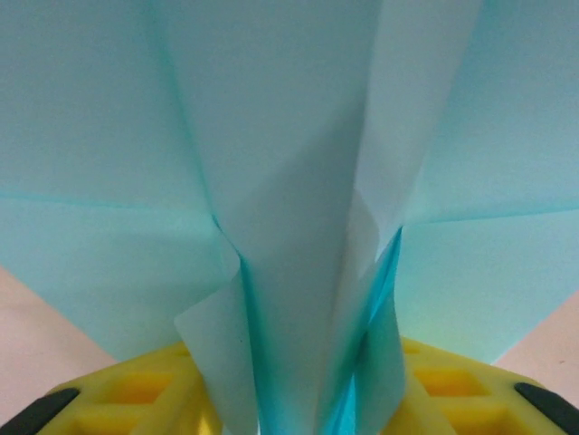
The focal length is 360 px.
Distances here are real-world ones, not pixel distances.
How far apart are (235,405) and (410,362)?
0.037 metres

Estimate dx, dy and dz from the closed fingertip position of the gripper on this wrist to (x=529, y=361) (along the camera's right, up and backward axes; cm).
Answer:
(6.5, -0.5, -0.4)

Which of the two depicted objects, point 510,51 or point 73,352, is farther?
point 73,352

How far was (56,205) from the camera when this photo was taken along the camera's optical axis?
0.085 m

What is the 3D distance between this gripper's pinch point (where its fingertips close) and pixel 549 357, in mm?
71

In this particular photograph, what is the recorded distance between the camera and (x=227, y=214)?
0.081 m

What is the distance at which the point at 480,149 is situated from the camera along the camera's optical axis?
0.081 meters

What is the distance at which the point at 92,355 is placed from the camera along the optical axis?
3.65 inches

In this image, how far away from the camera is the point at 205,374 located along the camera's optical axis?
0.074 meters

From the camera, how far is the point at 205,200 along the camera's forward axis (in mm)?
83

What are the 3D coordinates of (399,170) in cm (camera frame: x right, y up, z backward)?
(2.4, 1.0, -7.9)

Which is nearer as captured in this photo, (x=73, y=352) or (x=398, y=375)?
(x=398, y=375)

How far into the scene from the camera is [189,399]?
65mm

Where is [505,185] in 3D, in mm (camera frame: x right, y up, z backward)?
(52, 8, -85)

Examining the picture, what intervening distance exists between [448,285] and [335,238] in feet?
0.119

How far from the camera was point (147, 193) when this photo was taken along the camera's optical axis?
0.083 meters

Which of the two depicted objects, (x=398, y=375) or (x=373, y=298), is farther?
(x=373, y=298)

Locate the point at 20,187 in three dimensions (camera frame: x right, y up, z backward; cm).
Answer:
(-6.4, 0.7, -8.3)

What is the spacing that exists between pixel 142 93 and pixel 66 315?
0.059 m

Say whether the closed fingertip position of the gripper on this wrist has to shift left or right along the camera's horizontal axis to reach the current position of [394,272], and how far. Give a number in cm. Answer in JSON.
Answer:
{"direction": "right", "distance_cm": 2.5}

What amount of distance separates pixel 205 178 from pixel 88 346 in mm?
55

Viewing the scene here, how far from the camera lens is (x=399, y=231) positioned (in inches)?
3.41

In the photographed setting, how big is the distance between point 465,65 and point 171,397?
0.086 meters

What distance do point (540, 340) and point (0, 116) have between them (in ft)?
0.471
